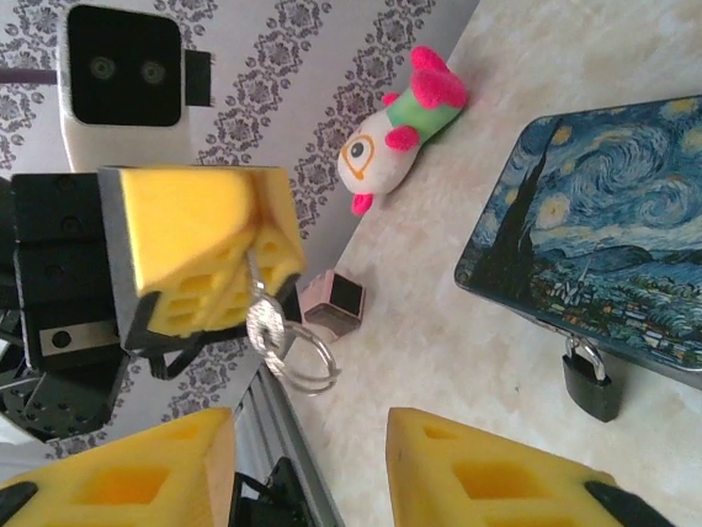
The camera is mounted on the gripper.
[INFO] lateral correction for the padlock near [591, 382]: Right
[INFO] remaining stroke from the jaw tips to the padlock near [591, 382]: 14 centimeters
